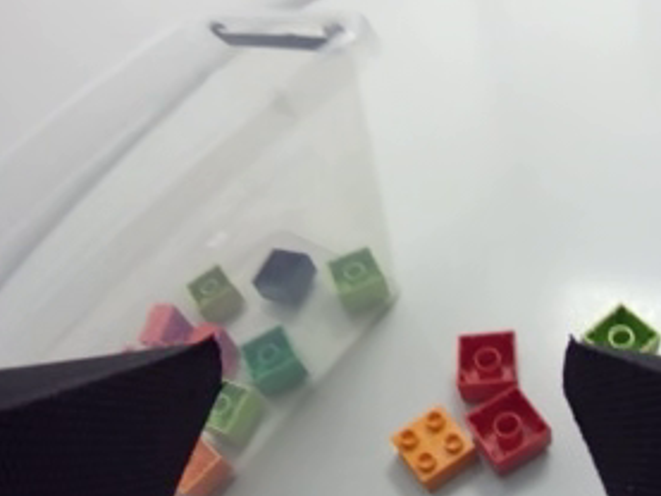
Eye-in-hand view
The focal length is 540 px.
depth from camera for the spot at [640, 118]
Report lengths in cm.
38.1 centimeters

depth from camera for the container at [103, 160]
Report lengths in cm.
33.4 centimeters

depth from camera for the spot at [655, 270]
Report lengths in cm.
28.6 centimeters

